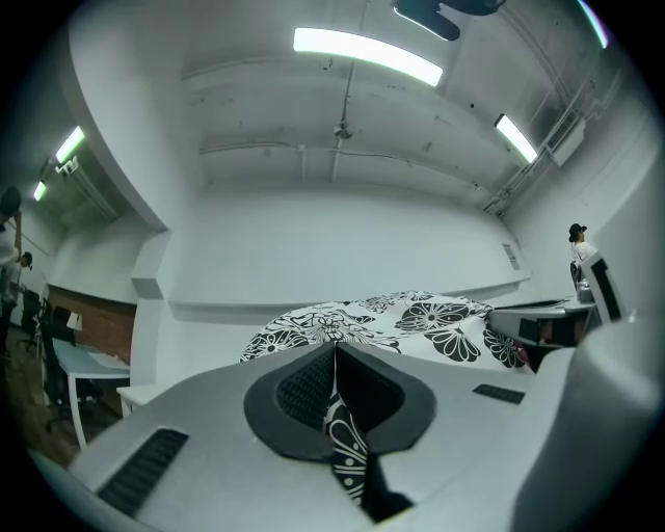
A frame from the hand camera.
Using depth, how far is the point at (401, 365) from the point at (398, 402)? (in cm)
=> 2.2
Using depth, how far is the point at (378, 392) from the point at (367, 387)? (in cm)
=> 0.9
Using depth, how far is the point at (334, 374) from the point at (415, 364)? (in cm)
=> 5.5
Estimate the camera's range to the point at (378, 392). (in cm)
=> 6.3
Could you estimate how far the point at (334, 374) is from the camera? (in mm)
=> 95
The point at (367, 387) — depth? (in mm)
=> 71
